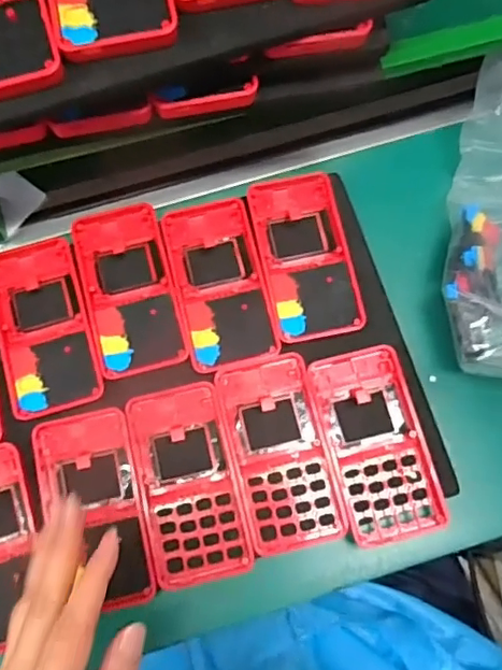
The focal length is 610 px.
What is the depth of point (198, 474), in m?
0.389
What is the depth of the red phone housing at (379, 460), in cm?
39.8
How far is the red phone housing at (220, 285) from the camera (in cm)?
42.9
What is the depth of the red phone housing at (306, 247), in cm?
43.3
